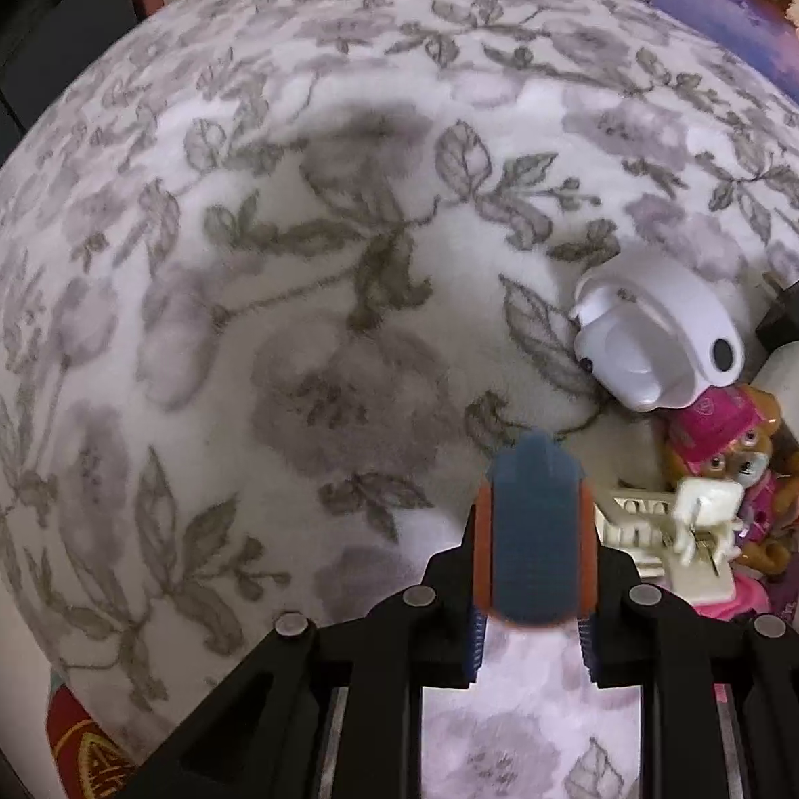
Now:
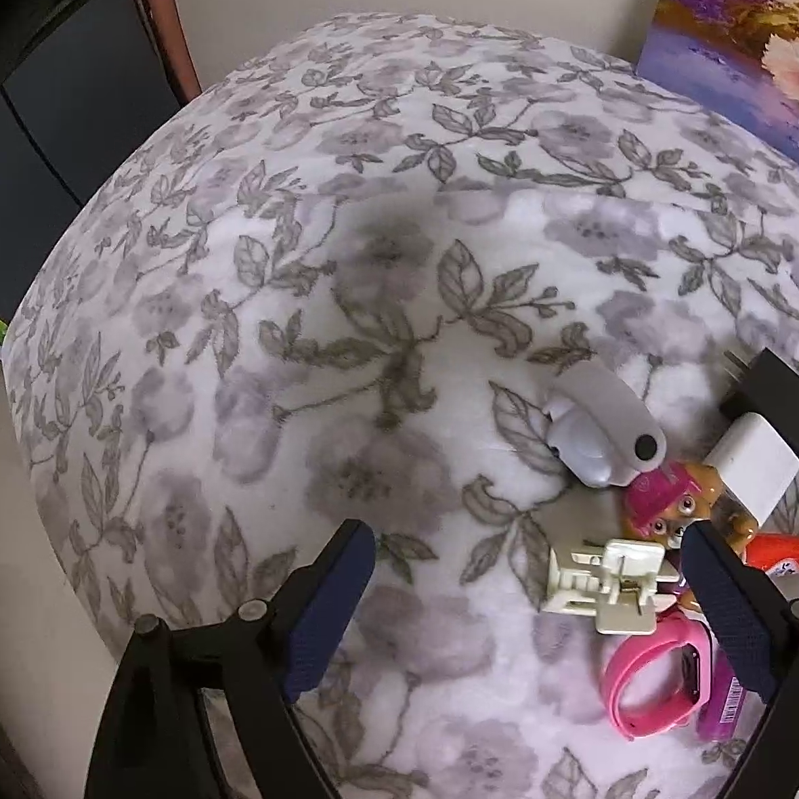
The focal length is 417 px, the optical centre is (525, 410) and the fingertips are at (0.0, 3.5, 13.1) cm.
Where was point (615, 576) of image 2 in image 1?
[687, 527]
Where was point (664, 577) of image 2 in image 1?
[736, 525]
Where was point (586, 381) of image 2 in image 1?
[646, 266]
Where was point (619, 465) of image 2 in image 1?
[684, 378]
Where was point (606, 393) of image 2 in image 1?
[675, 281]
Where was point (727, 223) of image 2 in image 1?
[755, 149]
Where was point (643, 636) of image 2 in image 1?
[716, 602]
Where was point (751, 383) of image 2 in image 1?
[795, 310]
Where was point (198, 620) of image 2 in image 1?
[123, 602]
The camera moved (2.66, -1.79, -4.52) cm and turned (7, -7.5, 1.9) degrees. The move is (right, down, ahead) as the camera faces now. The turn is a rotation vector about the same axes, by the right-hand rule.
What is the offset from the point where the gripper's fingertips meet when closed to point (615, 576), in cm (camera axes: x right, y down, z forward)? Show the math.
Same point in image 1: (687, 527)
Lens distortion: large, but it mostly cancels out here
Without the rotation = (687, 527) rotated by (-7, 7.5, -1.9) degrees = (768, 587)
Parallax in x = 768 - 615 = 153 px
Pixels from centre = 768 - 525 = 243 px
Depth = (focal length * move right - pixels from centre * move ahead) / parallax = (417 * 2.66 - 243 * (-4.52)) / 153 = (1109.22 - (-1098.36)) / 153 = 2207.58 / 153 = 14.4 cm
Right of the camera: about 3.4 cm
Down from the camera: about 6.2 cm
From the fingertips = (right, down, depth) - fingertips = (3.4, 6.2, 14.4) - (0.0, 3.5, 13.1) = (3.4, 2.7, 1.3) cm
Between the fingers? no
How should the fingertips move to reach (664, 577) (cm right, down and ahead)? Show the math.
Same point in image 1: (736, 525)
Lens distortion: large, but it mostly cancels out here
Without the rotation = (736, 525) rotated by (-7, 7.5, -1.9) degrees = (827, 585)
Parallax in x = 827 - 664 = 163 px
Pixels from centre = 827 - 525 = 302 px
Depth = (focal length * move right - pixels from centre * move ahead) / parallax = (417 * 2.66 - 302 * (-4.52)) / 163 = (1109.22 - (-1365.04)) / 163 = 2474.26 / 163 = 15.2 cm
Right of the camera: about 5.6 cm
Down from the camera: about 6.7 cm
From the fingertips = (right, down, depth) - fingertips = (5.6, 6.7, 15.2) - (0.0, 3.5, 13.1) = (5.6, 3.2, 2.1) cm
Between the fingers? no
